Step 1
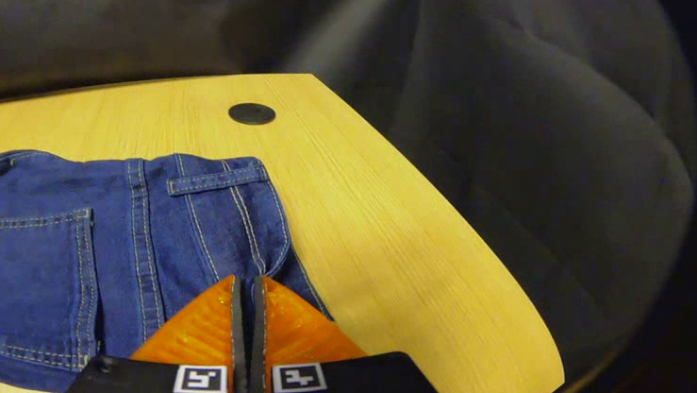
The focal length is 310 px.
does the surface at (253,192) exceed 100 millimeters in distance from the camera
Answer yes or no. Yes.
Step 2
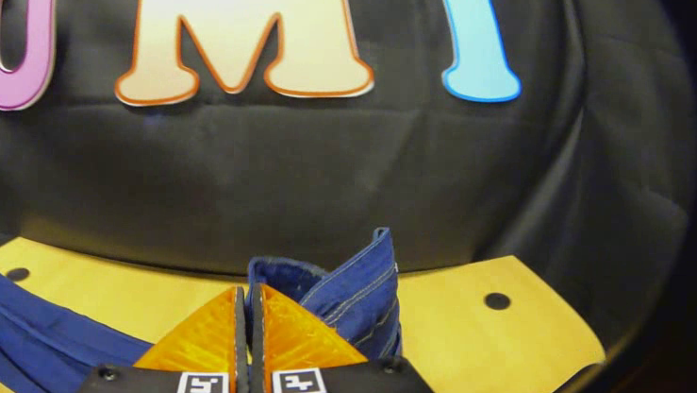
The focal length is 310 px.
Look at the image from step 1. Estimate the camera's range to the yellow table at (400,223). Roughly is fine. 240 millimeters.
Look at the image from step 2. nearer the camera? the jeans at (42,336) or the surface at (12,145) The jeans at (42,336).
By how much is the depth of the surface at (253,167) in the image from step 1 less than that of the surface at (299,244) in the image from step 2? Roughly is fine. 270 millimeters.
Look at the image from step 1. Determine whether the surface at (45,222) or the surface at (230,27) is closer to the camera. The surface at (45,222).
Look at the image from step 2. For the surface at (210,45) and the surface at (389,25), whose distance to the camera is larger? The surface at (389,25).
